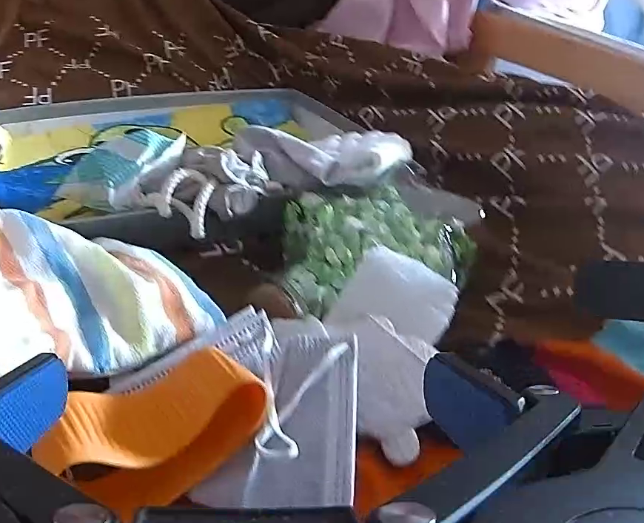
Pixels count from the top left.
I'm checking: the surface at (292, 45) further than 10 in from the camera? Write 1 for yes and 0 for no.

1

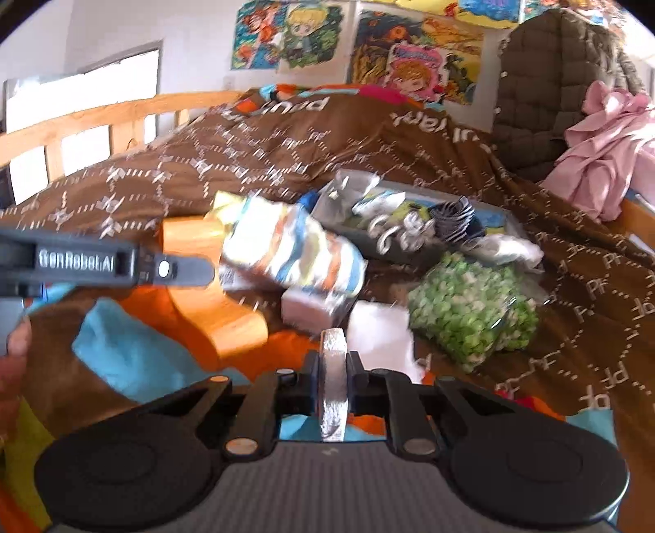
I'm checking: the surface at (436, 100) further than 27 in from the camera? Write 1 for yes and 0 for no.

1

